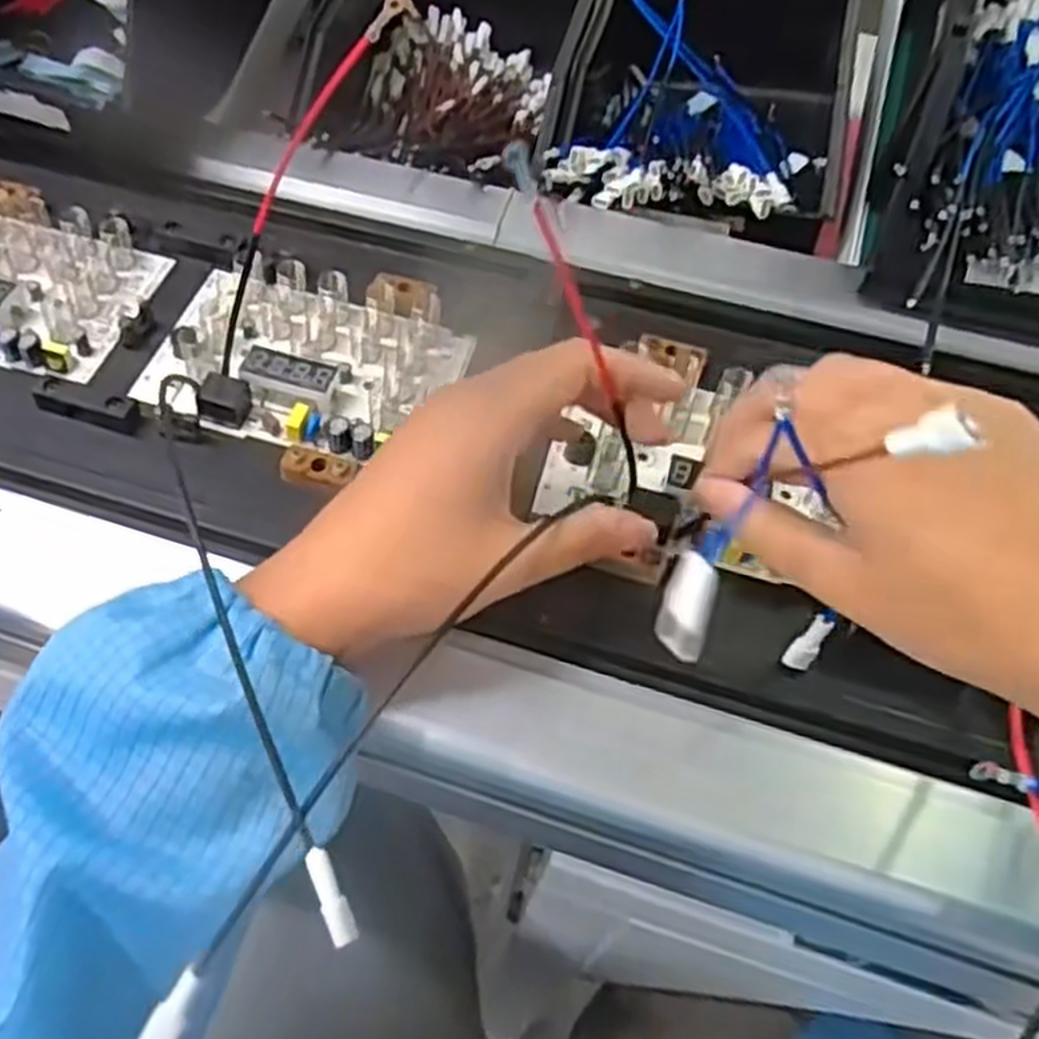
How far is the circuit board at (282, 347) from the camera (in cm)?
42.8
